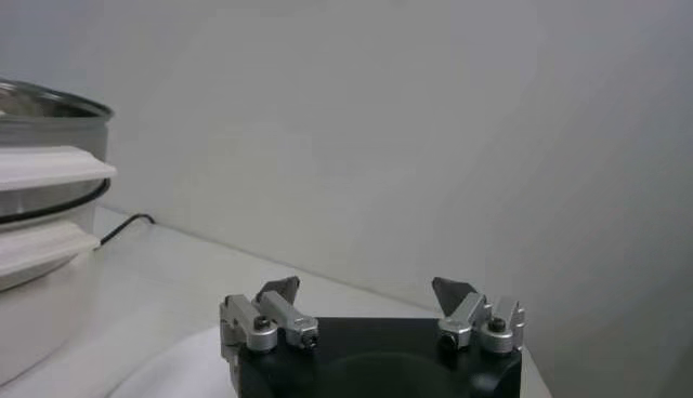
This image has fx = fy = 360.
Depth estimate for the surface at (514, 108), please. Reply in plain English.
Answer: The camera is separated from the surface at (514, 108) by 493mm.
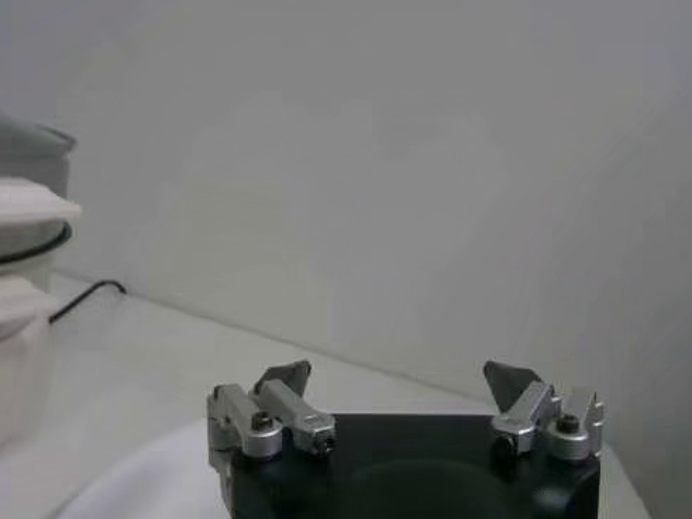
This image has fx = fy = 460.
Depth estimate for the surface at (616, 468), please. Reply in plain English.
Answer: The camera is separated from the surface at (616, 468) by 461mm.
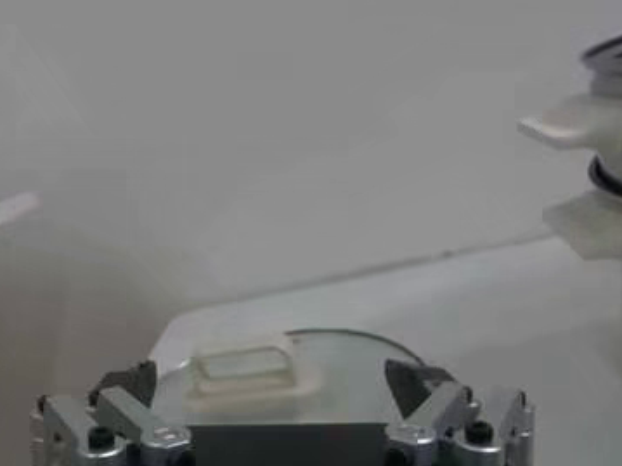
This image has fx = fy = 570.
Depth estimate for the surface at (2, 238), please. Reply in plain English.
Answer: The camera is separated from the surface at (2, 238) by 725mm.
